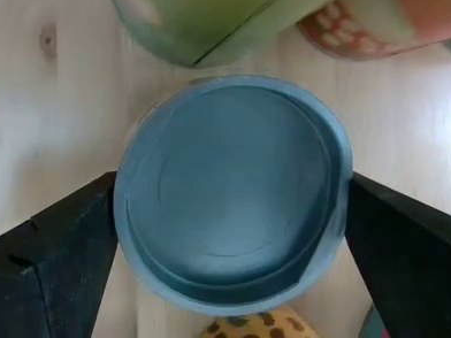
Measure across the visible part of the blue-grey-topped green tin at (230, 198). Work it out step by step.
Real span ≈ 6.6 cm
Edge pixels: (215, 313), (247, 76)
Apparent span = √((247 − 215)² + (313 − 76)²) = 239 px
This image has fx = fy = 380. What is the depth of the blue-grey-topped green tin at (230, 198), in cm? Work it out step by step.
Distance = focal length × real span ÷ apparent span = 380 × 6.6 ÷ 239 = 10.5 cm
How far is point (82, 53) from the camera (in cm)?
18.3
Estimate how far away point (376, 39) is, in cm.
13.6
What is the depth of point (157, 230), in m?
0.106
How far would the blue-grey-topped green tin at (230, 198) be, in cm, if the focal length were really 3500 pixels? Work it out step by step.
Distance = focal length × real span ÷ apparent span = 3500 × 6.6 ÷ 239 = 96.7 cm
